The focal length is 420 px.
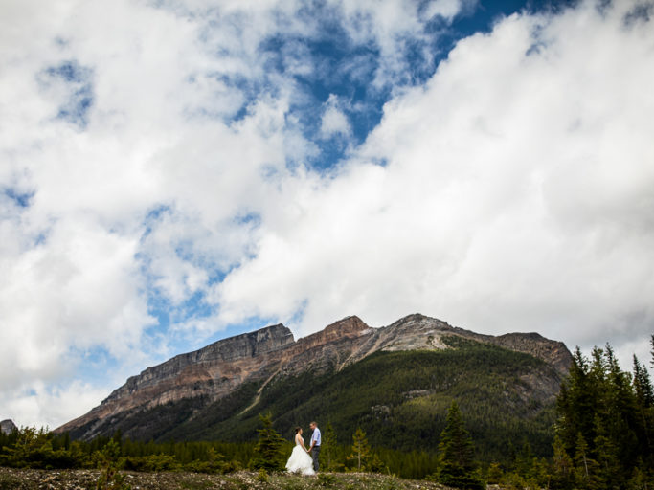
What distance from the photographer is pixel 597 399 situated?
6640 cm

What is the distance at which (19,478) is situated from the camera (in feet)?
58.7

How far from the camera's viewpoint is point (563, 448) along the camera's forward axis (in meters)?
59.7

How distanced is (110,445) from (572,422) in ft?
233

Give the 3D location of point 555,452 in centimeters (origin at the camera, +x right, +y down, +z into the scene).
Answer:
(3169, 2871, 5906)

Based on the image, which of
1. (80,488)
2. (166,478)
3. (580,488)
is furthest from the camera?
(580,488)

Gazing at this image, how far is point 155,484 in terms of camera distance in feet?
65.0

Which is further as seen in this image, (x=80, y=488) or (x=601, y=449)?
(x=601, y=449)

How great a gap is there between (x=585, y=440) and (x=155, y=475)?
64.3 meters

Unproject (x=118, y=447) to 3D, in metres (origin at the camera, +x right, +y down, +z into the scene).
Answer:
(-10.19, 9.82, 19.98)

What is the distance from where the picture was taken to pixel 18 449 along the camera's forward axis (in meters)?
22.5

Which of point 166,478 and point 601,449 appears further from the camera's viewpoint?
point 601,449

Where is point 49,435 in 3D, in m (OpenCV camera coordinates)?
(-17.05, 11.65, 25.01)

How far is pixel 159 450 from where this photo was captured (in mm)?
64912

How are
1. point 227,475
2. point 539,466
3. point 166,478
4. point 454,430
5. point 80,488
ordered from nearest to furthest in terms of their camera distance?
1. point 80,488
2. point 166,478
3. point 227,475
4. point 454,430
5. point 539,466

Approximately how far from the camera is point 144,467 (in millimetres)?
26203

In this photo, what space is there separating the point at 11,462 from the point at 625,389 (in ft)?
273

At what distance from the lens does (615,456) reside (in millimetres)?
55940

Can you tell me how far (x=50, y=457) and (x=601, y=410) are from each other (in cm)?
7277

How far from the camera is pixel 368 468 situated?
169 feet

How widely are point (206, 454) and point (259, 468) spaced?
46789 millimetres

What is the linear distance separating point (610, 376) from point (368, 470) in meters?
48.1

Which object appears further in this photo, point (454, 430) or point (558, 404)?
point (558, 404)
